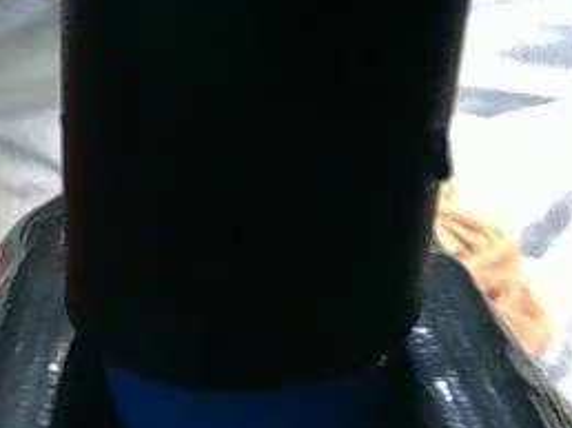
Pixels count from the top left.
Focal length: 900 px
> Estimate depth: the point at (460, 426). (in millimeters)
Maybe 63 millimeters.
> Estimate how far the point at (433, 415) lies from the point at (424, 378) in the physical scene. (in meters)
Straight line: 0.003 meters.
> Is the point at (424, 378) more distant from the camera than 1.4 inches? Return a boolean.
True
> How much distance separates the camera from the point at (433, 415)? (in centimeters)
Close to 6.4 centimeters.
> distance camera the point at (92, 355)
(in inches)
Roughly 2.4 inches from the viewpoint.
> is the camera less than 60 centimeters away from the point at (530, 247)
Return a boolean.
False
